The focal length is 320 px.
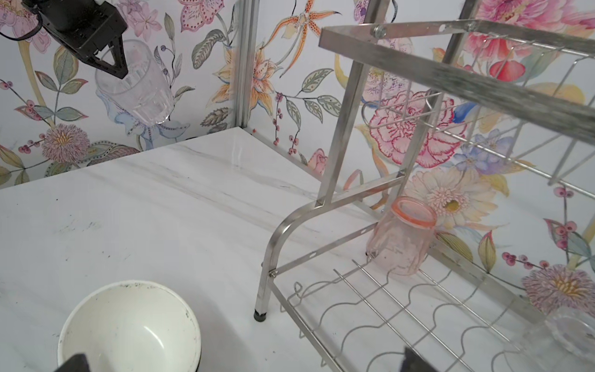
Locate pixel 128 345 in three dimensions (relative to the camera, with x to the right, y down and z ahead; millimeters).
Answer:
(-168, 149, 286)

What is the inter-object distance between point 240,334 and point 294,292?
0.334ft

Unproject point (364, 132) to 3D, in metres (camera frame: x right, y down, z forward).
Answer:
(0.127, -0.102, 0.677)

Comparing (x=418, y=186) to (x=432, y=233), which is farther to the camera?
(x=418, y=186)

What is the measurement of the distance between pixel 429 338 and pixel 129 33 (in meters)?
0.712

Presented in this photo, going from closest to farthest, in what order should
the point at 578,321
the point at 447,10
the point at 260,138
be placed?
the point at 578,321
the point at 447,10
the point at 260,138

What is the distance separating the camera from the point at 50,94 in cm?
53.3

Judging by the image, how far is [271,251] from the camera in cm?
35.5

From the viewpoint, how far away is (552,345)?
354mm

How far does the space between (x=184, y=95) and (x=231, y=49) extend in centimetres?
16.5

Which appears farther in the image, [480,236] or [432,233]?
[480,236]

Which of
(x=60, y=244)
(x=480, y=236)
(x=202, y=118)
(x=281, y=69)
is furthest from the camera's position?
(x=202, y=118)

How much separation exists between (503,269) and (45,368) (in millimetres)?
659

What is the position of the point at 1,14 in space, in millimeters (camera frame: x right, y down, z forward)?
(-477, -261, 436)

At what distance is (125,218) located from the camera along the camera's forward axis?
0.494 metres

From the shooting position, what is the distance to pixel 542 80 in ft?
1.598

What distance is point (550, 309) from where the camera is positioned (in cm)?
54.4

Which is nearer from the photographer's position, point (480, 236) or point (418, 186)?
point (480, 236)

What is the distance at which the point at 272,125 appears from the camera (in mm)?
839

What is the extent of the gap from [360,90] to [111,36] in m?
0.290

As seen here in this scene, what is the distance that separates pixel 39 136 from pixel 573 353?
0.825 m

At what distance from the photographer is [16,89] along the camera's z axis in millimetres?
490

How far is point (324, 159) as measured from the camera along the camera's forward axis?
755 millimetres
